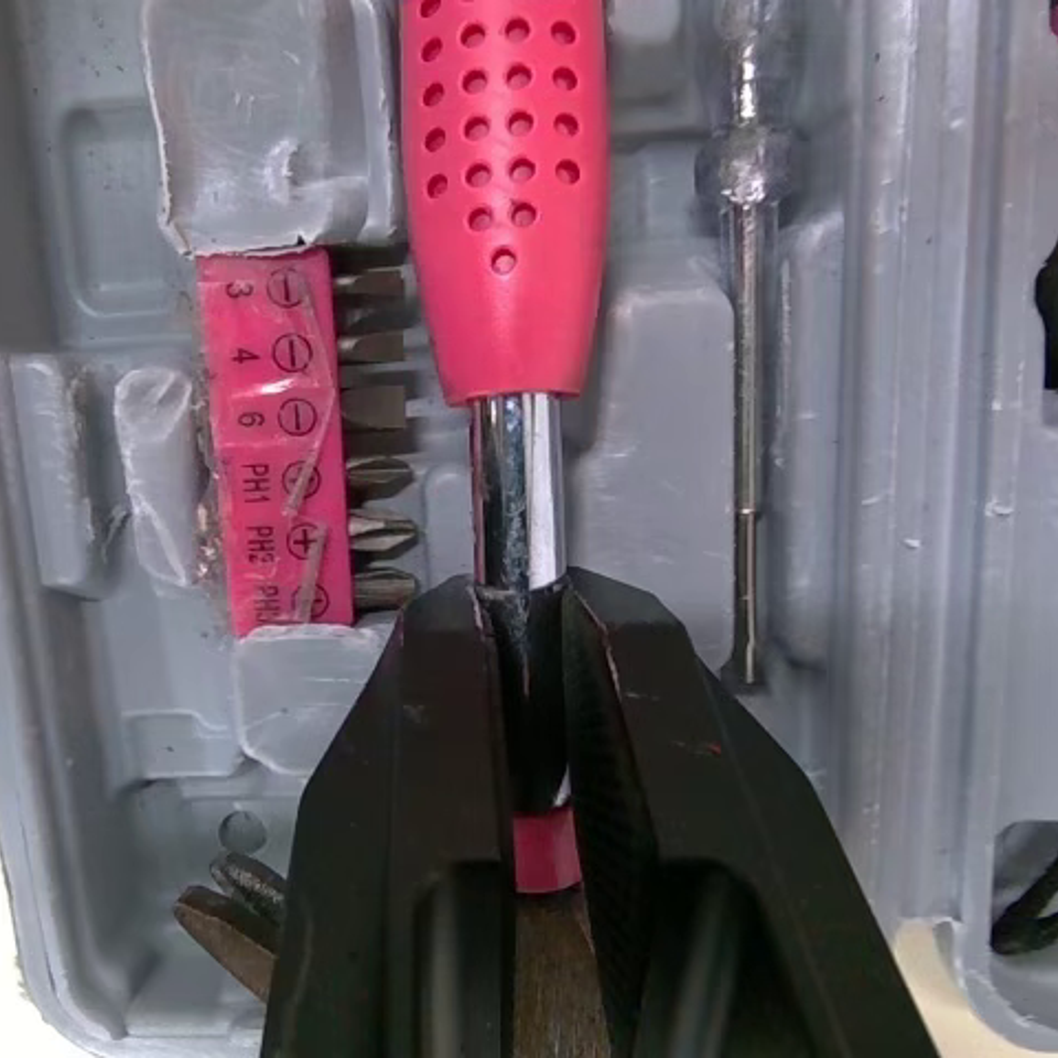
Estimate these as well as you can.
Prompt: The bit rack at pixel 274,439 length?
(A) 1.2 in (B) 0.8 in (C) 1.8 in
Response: C

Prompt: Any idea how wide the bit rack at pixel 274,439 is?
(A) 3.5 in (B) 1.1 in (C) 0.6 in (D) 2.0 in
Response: C

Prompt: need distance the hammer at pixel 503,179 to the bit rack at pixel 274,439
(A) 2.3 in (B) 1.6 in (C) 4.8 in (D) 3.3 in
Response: B

